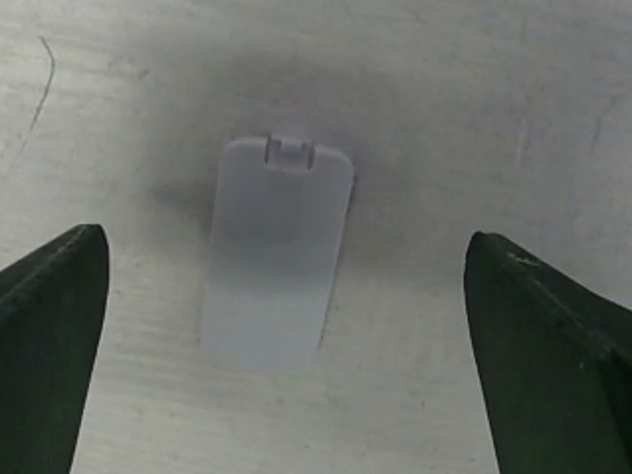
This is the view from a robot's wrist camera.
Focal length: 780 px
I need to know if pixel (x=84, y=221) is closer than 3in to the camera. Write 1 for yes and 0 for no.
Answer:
0
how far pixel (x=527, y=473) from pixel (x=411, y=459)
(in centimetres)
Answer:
9.3cm
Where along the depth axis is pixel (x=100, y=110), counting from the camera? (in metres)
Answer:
0.158m
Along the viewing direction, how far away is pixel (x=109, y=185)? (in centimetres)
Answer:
16.7cm
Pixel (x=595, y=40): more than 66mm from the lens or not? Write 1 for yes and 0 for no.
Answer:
1
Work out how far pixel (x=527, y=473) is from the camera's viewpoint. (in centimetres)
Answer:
11.4cm
